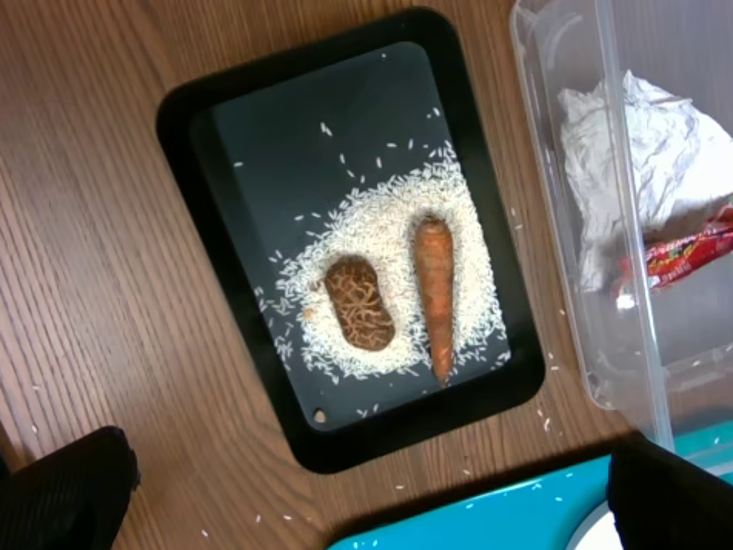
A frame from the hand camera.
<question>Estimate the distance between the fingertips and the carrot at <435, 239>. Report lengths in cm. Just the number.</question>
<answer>24.9</answer>
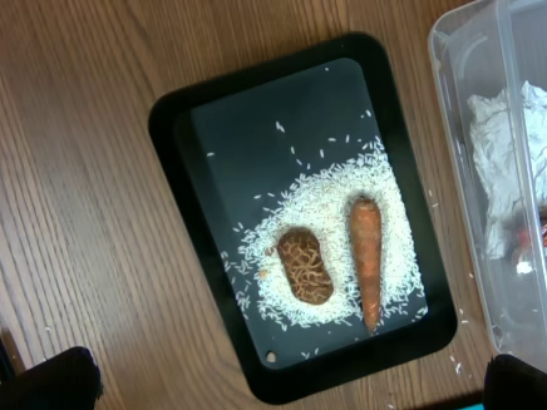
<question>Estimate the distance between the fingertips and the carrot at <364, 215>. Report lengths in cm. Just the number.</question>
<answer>25.1</answer>
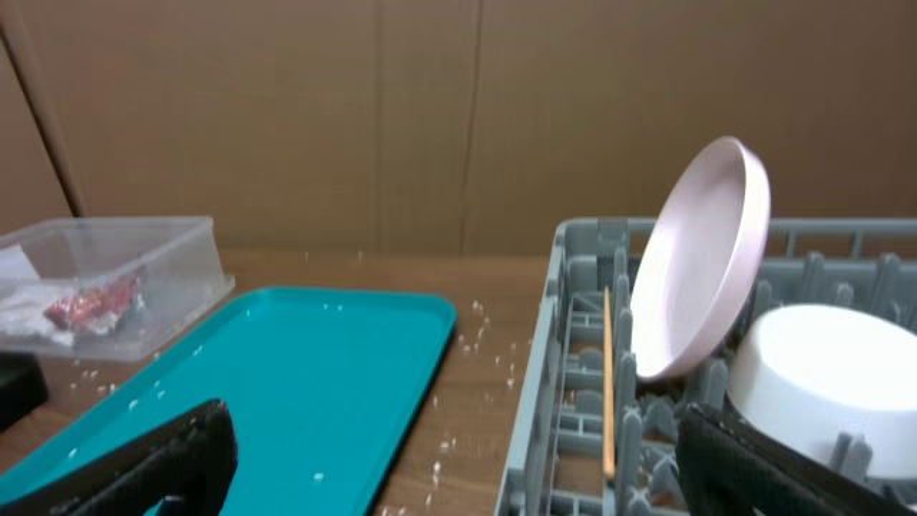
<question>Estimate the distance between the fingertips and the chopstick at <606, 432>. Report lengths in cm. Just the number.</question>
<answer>26.0</answer>
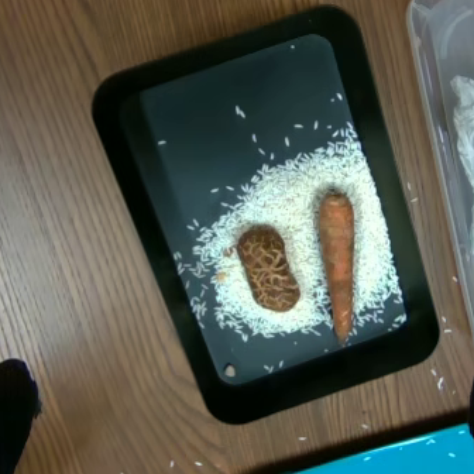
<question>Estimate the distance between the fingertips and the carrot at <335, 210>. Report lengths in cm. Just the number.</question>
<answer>25.1</answer>
